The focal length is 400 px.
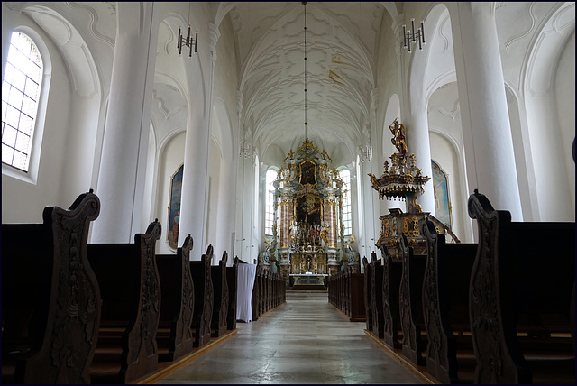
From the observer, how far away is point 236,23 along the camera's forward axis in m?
12.5

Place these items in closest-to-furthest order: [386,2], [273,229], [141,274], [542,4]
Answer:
[141,274] < [542,4] < [386,2] < [273,229]

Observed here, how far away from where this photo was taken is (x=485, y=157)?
543 cm

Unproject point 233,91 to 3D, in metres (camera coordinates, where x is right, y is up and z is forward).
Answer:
(-1.85, 3.38, 13.19)

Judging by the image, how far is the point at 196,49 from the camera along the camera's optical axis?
878 centimetres

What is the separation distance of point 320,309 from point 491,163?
5.68 meters

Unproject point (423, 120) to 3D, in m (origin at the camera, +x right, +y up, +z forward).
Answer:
(3.19, 1.72, 9.35)

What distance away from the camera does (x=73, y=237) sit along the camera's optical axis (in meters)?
2.09

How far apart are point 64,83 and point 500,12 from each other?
1019 centimetres

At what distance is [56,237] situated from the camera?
1.96m

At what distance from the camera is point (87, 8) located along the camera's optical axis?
835 cm

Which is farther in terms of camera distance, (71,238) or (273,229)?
(273,229)

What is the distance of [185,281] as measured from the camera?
338 cm

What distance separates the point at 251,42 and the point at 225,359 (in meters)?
11.8

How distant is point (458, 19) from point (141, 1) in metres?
4.99

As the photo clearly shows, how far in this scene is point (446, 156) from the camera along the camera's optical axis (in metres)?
15.2

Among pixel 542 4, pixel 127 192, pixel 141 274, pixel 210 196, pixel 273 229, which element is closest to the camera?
pixel 141 274

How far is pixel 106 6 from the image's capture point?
328 inches

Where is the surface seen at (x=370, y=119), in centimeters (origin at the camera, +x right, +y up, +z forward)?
(307, 273, 1471)

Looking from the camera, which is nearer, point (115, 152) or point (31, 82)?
point (115, 152)

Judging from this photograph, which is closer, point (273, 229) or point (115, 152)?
point (115, 152)

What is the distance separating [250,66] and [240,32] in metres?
1.15

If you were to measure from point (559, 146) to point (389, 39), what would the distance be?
514cm
